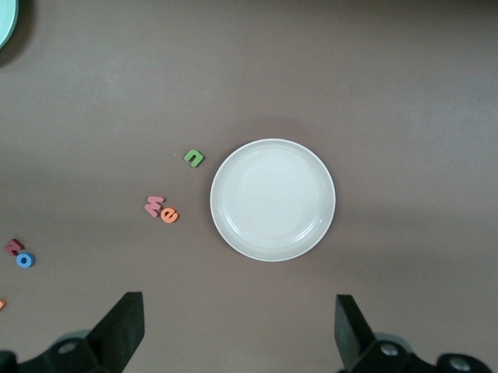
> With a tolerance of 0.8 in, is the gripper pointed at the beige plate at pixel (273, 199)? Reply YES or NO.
NO
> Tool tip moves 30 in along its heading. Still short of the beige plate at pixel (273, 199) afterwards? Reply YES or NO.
NO
